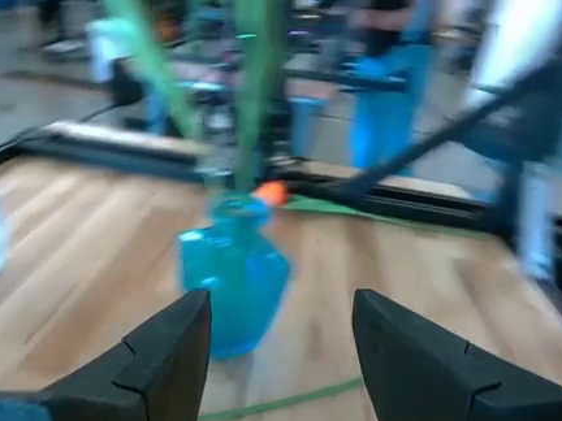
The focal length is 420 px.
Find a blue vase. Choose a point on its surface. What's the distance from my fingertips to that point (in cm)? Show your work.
Where the fingertips would meet: pixel (287, 311), depth ≈ 11.0 cm
Blue vase: pixel (236, 265), depth ≈ 29.8 cm
Ahead = object depth − fingertip depth = 29.8 − 11.0 = 18.8 cm
Right of the fingertips ≈ -1.9 cm
Down from the fingertips ≈ 0.1 cm
Distance = √(ahead² + right² + down²) = √(18.8² + (-1.9)² + 0.1²) = 18.9 cm
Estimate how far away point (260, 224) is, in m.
0.295
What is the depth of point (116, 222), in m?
0.509
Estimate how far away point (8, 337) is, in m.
0.333
